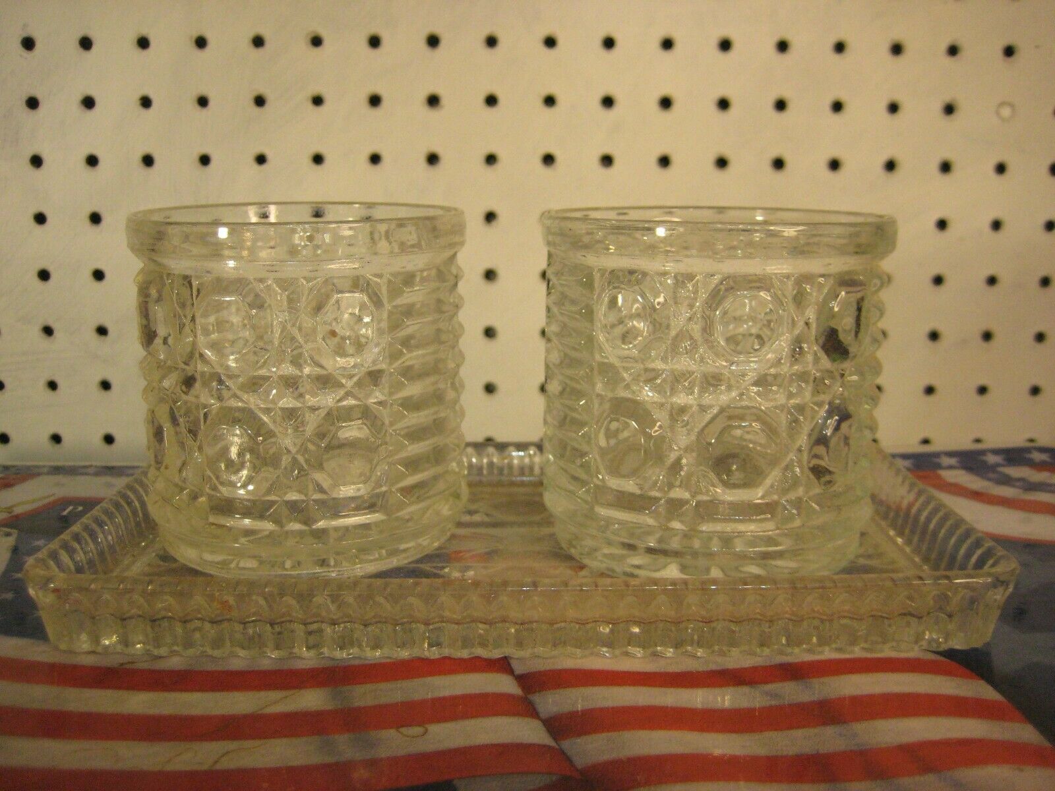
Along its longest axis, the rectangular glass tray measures 22cm.
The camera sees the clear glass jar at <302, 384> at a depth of 29cm.
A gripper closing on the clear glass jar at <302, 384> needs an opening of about 9cm.
